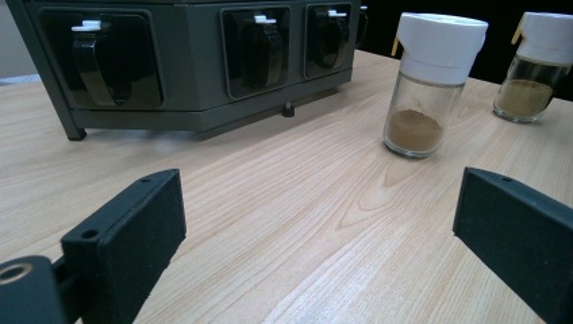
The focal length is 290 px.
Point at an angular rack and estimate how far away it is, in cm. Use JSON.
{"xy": [196, 101], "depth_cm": 26.6}
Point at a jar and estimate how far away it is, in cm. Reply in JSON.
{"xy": [434, 84], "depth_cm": 23.9}
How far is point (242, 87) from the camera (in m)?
0.29
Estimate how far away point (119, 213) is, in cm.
6.7
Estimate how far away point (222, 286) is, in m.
0.17
